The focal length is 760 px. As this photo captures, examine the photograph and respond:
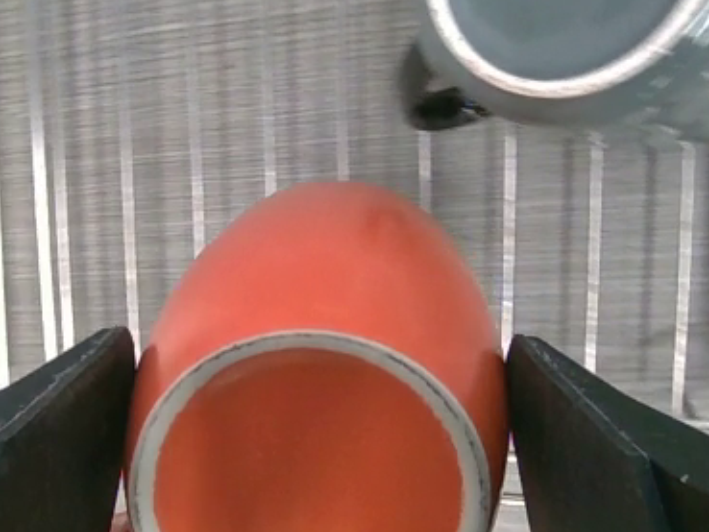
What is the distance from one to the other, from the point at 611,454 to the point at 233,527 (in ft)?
0.182

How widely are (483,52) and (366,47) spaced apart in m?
0.123

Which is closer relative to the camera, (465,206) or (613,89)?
(613,89)

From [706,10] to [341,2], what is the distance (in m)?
0.170

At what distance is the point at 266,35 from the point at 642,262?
6.82 inches

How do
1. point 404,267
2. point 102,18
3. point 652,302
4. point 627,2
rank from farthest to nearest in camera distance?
point 102,18 > point 652,302 > point 627,2 > point 404,267

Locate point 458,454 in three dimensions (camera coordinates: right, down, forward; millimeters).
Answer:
(15, 27, 109)

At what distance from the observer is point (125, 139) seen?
1.066 feet

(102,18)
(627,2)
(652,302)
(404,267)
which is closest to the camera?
(404,267)

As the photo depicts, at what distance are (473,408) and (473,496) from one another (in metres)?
0.013

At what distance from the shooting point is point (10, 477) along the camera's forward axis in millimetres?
86

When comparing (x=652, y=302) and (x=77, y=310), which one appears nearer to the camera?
(x=652, y=302)

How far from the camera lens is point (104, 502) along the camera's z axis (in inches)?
4.76

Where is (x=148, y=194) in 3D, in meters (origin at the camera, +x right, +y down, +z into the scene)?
(-0.090, -0.031, 0.326)

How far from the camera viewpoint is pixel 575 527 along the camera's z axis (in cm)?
10.6

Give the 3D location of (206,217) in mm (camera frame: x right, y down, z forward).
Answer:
(-64, -21, 322)

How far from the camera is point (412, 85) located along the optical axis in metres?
0.226

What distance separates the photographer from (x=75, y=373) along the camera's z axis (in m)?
0.112

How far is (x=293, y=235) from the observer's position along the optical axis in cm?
12.7

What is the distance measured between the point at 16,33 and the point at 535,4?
0.822ft

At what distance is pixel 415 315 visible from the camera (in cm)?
11.4

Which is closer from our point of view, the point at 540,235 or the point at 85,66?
the point at 540,235

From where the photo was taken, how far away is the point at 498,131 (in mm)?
291
